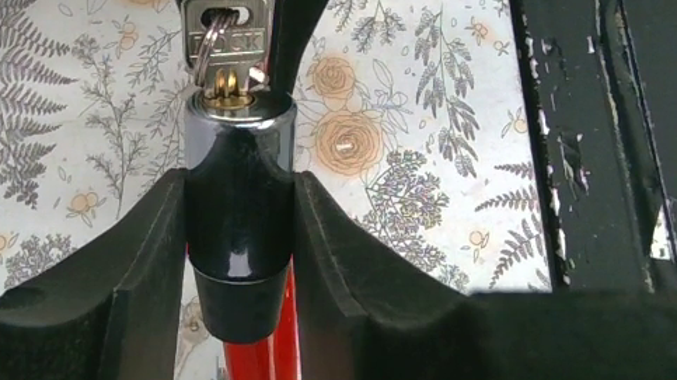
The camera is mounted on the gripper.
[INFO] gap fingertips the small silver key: 3.6 centimeters
